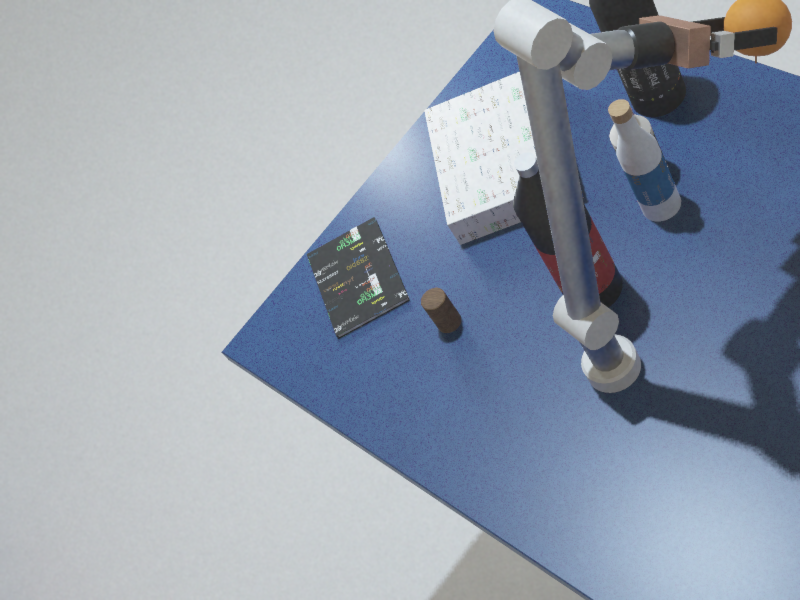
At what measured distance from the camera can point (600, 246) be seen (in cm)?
201.0

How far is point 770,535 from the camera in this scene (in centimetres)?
179.8

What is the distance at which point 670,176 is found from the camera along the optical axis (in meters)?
2.09

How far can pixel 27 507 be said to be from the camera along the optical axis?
3.59 meters

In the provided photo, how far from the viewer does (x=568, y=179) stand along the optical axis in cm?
171.4

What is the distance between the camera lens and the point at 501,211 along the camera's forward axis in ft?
7.26

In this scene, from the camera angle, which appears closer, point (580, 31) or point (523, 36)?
point (523, 36)

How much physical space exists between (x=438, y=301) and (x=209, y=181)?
1.97 meters

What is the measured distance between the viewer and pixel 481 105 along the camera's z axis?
91.75 inches

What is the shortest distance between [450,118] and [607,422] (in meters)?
0.62

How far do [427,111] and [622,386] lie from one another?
25.07 inches

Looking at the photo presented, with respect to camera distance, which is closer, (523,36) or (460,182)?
(523,36)

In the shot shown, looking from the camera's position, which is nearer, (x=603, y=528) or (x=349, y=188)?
(x=603, y=528)

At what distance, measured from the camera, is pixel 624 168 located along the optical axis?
2.05m

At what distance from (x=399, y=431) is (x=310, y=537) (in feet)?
3.79

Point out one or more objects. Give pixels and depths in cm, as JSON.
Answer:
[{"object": "cylinder", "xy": [441, 310], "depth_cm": 213.0}, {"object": "bottle", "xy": [644, 165], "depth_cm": 202.8}]

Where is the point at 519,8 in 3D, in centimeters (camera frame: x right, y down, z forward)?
(13.1, -32.1, 157.3)

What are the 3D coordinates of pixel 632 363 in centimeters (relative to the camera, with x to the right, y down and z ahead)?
(32.1, 8.8, 197.7)
